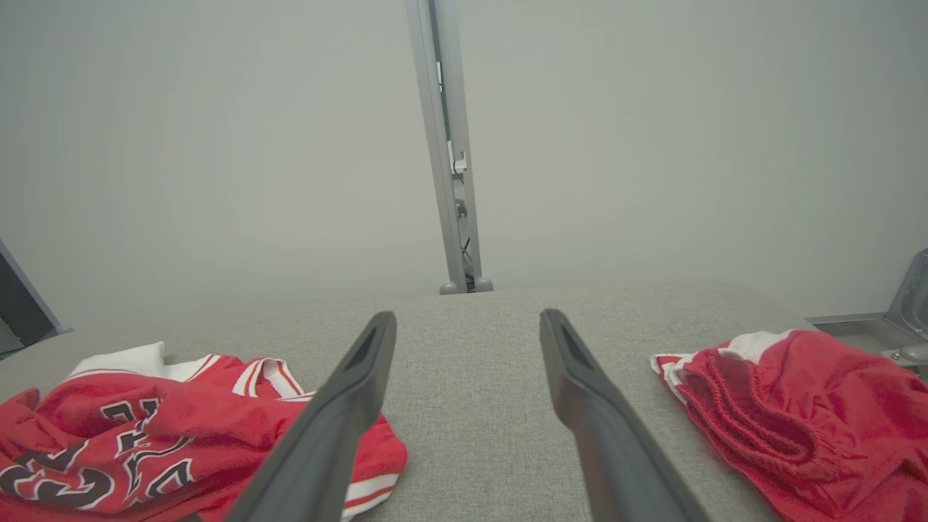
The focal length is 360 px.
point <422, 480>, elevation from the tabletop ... 0.0 centimeters
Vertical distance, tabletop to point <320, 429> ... 16.0 centimeters
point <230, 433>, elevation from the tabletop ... 5.4 centimeters
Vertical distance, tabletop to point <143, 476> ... 3.2 centimeters
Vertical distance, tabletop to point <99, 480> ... 2.1 centimeters
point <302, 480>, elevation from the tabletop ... 15.9 centimeters
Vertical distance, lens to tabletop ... 21.0 centimeters
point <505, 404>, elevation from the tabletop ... 0.0 centimeters
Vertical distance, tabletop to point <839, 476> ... 2.8 centimeters
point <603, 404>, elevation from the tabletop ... 15.3 centimeters
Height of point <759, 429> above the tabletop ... 2.2 centimeters
